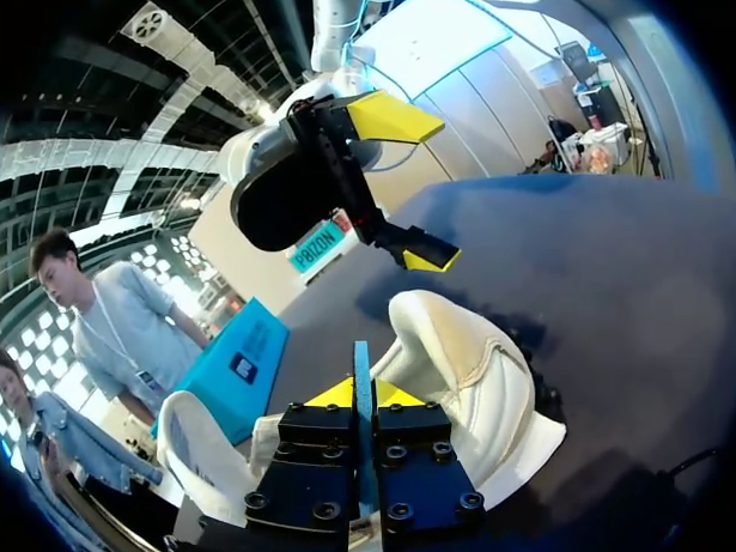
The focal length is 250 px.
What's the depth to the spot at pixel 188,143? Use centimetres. 405.0
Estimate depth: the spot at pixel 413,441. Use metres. 0.069
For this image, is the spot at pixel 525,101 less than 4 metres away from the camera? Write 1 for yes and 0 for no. 1
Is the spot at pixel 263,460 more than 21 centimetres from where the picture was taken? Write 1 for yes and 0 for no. 0
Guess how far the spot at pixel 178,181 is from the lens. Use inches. 197.3
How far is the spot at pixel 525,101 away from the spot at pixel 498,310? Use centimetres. 265.9
